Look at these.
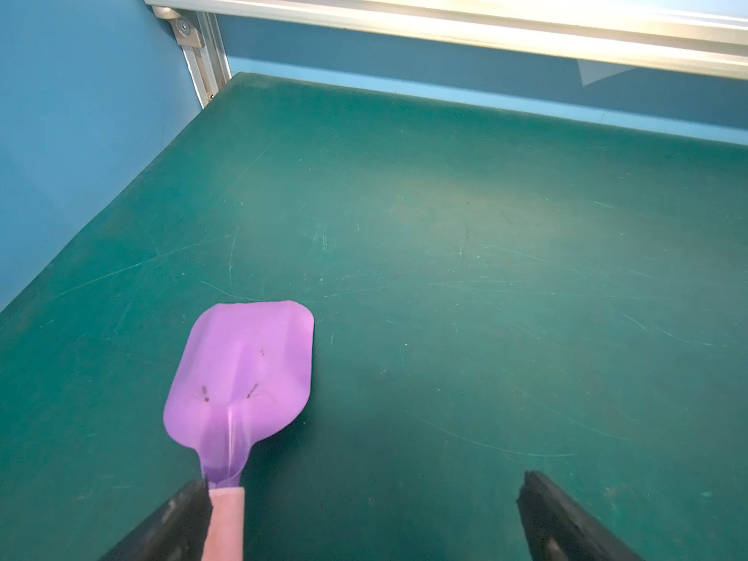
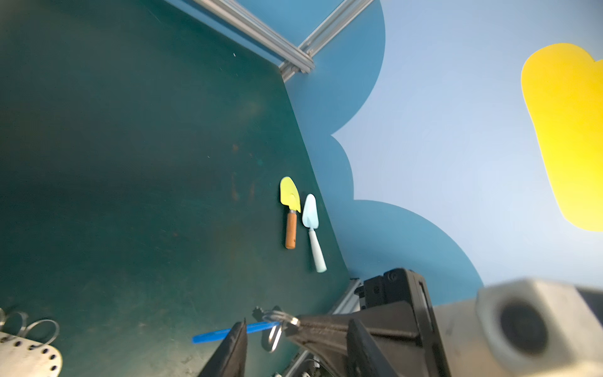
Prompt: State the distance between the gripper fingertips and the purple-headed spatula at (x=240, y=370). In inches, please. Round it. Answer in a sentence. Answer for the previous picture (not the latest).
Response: The purple-headed spatula at (x=240, y=370) is located 4 inches from the end effector's fingertips.

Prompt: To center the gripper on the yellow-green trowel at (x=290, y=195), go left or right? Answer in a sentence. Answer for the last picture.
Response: Relative to the end effector, the yellow-green trowel at (x=290, y=195) falls on the left.

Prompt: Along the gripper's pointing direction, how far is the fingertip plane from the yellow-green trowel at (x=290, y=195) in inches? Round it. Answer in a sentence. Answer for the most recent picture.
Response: Projected onto the approach axis, the distance from the fingertips to the yellow-green trowel at (x=290, y=195) comes to 17 inches.

